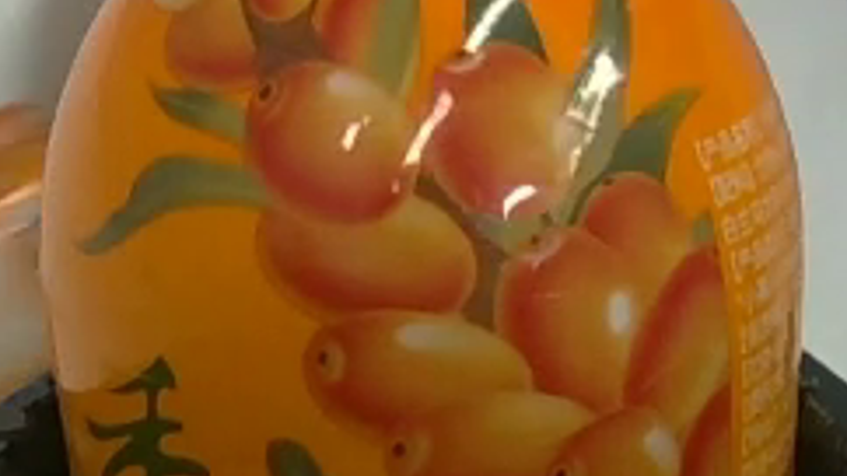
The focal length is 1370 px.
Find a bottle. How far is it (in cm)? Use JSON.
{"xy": [421, 362], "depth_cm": 8.8}
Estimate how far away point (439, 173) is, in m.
0.087
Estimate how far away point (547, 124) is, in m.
0.090
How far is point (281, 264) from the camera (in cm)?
8.8
